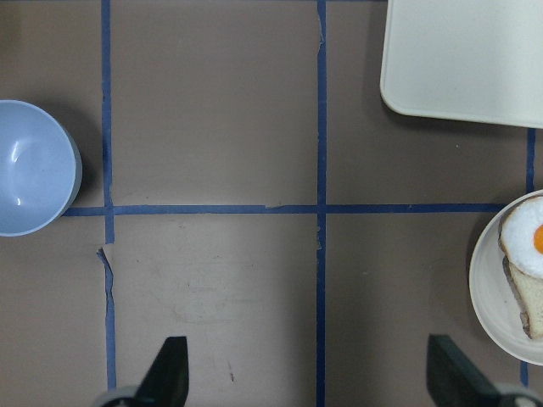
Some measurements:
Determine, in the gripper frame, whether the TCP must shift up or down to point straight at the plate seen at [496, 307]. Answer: In the gripper frame, pointing straight at the plate seen at [496, 307] requires the gripper to move down.
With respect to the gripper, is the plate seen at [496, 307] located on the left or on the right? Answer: To reach the plate seen at [496, 307], the hand has to go right.
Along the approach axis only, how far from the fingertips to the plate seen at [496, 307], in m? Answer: The axial distance from the jaws to the plate seen at [496, 307] is 0.282 m.
